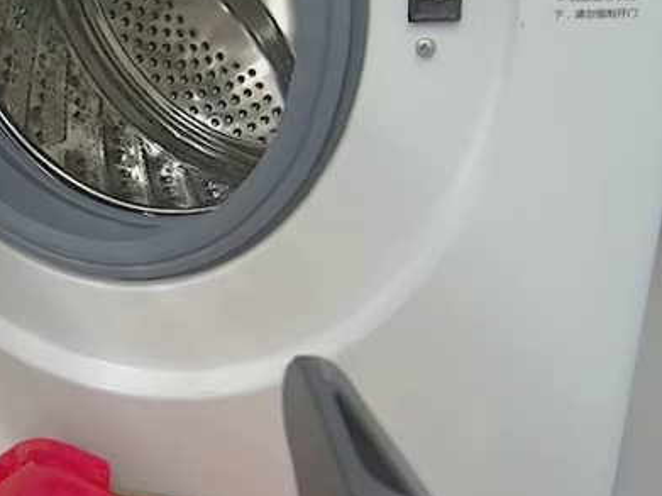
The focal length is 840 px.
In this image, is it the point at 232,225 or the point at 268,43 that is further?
the point at 268,43

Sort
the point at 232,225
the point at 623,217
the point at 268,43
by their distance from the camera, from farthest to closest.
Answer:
the point at 268,43 > the point at 232,225 > the point at 623,217

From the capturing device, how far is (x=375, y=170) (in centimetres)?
44.8

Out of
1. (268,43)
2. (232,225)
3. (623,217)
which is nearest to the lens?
(623,217)

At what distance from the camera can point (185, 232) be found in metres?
0.50

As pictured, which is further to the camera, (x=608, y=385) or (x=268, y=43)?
(x=268, y=43)

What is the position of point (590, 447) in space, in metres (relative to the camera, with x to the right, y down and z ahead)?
(0.125, 0.102, 0.461)

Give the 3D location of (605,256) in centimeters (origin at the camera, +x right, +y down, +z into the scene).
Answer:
(11.6, 0.5, 41.4)

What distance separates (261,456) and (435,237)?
18.9cm

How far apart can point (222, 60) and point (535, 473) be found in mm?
517

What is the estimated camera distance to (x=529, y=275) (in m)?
0.43

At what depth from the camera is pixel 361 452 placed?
0.09 metres

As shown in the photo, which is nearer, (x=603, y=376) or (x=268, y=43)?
(x=603, y=376)

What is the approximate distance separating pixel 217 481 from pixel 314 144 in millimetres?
247

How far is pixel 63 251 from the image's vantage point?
539 millimetres

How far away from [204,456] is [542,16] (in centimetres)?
33.3

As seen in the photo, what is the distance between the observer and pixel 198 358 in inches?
21.13

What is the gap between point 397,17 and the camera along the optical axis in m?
0.41

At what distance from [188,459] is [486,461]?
0.19 meters

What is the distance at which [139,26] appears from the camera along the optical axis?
844 mm

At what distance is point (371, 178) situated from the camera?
0.45 metres

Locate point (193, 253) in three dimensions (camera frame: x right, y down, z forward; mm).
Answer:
(-82, 2, 501)

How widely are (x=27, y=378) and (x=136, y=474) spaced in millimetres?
107
